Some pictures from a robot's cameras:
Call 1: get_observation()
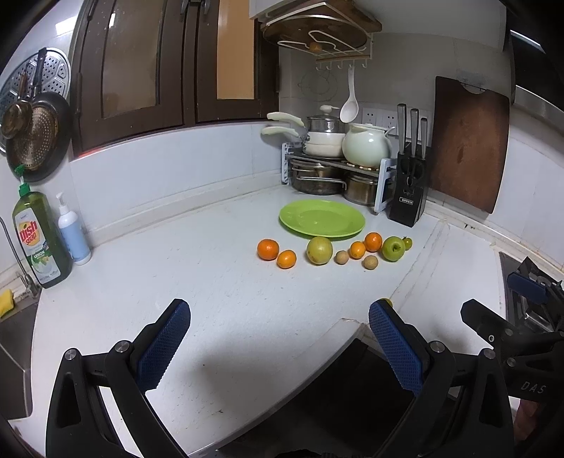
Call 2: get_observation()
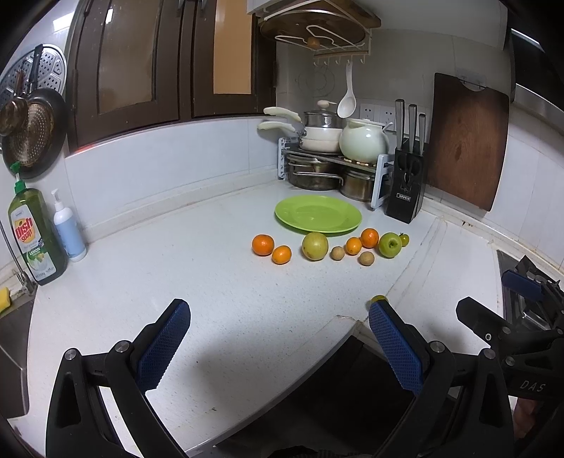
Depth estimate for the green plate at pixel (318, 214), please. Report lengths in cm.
56.4 cm
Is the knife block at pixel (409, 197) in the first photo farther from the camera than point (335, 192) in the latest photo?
No
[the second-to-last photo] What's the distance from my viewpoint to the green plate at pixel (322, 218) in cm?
56.9 cm
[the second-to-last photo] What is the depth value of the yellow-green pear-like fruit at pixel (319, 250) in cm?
38.5 cm
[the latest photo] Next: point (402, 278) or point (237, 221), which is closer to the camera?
Point (402, 278)
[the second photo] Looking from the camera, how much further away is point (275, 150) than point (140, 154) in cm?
32.2 cm
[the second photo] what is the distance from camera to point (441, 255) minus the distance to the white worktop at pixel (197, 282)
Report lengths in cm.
6.6 cm
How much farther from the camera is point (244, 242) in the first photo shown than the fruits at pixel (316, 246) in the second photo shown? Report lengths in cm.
9.3 cm
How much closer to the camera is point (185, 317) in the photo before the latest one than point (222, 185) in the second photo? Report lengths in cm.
58.9 cm
